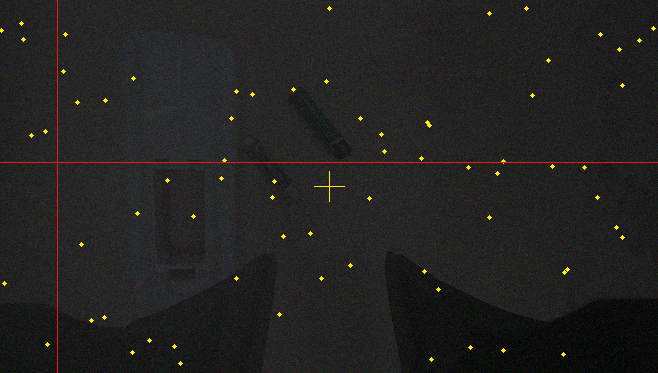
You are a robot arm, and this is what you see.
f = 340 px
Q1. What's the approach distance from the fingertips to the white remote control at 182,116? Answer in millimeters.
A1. 41 mm

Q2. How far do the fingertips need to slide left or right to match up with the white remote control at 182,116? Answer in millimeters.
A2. left 65 mm

